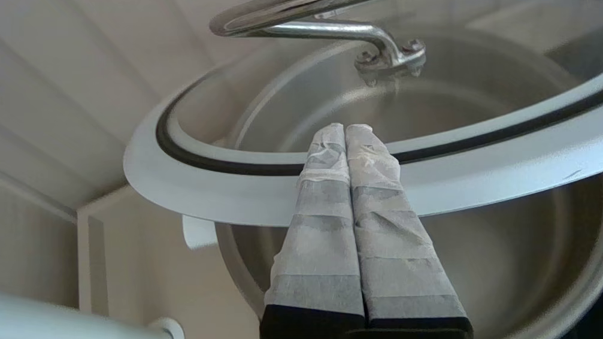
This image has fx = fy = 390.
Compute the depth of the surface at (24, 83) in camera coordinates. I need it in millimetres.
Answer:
421mm
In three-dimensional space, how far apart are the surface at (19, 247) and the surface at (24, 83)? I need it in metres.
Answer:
0.181m
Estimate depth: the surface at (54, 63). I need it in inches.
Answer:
16.6in
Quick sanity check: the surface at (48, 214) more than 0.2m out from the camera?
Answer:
Yes
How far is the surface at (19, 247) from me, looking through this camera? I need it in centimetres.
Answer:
44.6cm
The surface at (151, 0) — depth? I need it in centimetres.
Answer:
41.0cm
